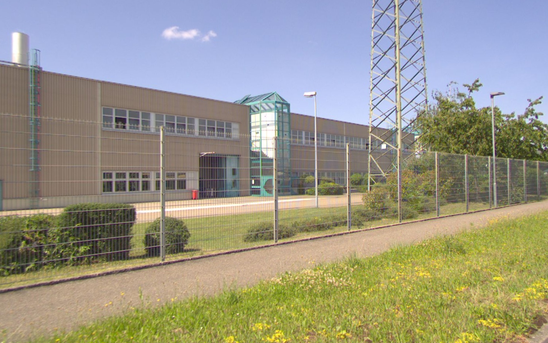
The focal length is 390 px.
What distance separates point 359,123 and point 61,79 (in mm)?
44621

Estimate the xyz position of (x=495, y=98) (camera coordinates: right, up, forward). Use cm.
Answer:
(985, 312, 1752)

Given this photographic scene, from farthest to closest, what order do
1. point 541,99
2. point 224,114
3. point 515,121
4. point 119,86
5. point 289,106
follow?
point 289,106, point 224,114, point 119,86, point 541,99, point 515,121

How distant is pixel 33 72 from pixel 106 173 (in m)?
11.3

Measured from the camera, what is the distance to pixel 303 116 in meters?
52.3

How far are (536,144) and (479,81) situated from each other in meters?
6.18

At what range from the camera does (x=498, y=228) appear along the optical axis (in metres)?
9.63

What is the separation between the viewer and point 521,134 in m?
21.0

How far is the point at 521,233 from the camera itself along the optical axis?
8777 mm

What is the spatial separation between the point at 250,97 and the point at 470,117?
30384mm

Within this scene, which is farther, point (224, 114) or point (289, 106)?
point (289, 106)

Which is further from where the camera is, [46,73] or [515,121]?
[46,73]

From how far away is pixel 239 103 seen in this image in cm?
4393

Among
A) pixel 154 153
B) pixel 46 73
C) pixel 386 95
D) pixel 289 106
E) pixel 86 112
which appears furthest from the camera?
pixel 289 106

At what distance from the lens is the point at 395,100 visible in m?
30.2

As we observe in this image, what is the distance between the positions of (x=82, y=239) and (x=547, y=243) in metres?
9.13

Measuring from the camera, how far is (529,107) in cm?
2323

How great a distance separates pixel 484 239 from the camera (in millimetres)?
7803

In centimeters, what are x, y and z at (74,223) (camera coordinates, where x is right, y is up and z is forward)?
(-409, -102, 783)

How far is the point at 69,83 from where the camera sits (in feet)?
101

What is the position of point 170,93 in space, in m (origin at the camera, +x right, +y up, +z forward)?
(-10.16, 7.34, 37.56)

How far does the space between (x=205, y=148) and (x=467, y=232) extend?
112 feet

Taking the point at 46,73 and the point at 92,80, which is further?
the point at 92,80
